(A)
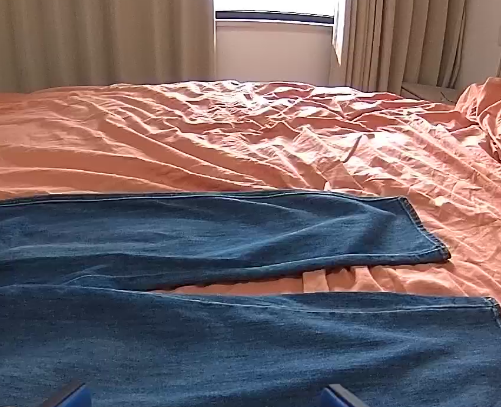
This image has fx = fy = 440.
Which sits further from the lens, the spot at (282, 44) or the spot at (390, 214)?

The spot at (282, 44)

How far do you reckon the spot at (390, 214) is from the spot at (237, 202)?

24.1 centimeters

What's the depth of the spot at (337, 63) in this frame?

179.5 centimeters

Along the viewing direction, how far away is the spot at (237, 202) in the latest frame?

65.8 centimeters

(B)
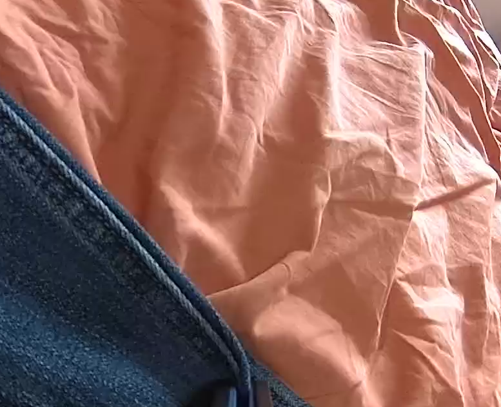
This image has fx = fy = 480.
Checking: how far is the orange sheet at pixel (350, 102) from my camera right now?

24.4 centimeters

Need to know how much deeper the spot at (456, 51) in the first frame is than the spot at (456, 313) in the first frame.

139.2 centimeters

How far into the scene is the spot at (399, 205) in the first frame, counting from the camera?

68.9 centimeters

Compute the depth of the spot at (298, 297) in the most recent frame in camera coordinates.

17.9 centimeters

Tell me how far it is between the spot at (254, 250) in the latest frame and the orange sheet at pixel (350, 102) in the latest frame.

10.9 centimeters

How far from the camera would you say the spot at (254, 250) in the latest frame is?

17.8 centimeters

